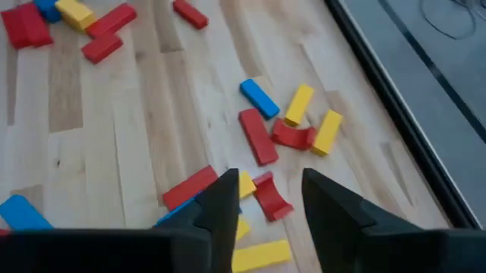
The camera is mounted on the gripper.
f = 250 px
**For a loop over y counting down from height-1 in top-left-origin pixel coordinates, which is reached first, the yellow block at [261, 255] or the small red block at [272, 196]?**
the yellow block

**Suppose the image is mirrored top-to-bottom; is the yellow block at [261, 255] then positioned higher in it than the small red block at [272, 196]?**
yes

